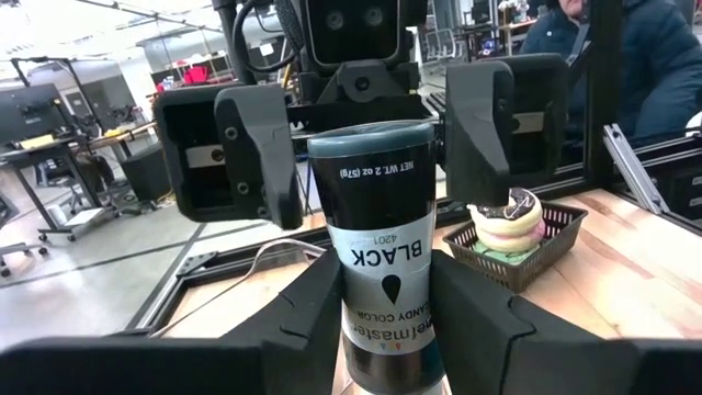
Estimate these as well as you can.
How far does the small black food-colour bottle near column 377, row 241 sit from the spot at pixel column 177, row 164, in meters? 0.114 meters
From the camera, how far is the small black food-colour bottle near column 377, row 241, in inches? 3.6 inches
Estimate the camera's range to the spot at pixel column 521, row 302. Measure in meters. 0.071 meters
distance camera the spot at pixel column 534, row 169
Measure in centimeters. 17.7 centimeters
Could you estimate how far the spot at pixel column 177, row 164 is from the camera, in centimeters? 16.1 centimeters
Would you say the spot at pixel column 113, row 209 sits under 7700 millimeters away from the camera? yes
